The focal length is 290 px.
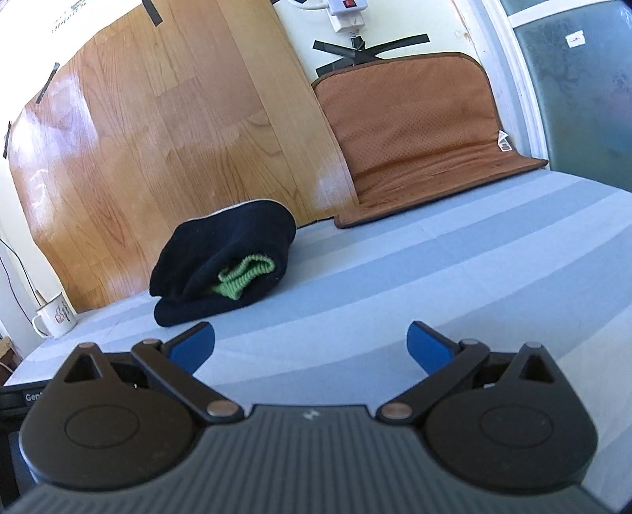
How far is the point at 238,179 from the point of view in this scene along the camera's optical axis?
0.43 meters

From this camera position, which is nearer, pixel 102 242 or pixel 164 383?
pixel 164 383

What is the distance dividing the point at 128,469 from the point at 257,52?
49.5cm

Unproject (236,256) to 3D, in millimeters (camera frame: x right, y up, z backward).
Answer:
(-74, 7, -259)

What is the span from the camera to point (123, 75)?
347 mm

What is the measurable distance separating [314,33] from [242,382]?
49.0cm

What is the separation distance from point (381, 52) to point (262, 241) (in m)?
0.39

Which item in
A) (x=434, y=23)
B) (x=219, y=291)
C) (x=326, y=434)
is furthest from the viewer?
(x=434, y=23)

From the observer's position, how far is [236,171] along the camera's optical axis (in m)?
0.43

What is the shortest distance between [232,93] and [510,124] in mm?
474

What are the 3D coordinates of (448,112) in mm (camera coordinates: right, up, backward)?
(211, 246, -401)

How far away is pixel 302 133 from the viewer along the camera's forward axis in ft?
1.33

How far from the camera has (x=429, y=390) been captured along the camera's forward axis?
66 millimetres

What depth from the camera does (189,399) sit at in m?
0.06

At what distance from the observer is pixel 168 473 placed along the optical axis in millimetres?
38

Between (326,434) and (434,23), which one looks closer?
(326,434)

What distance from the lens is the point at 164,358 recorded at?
7.9 centimetres

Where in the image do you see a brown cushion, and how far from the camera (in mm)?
[419, 131], 403 mm
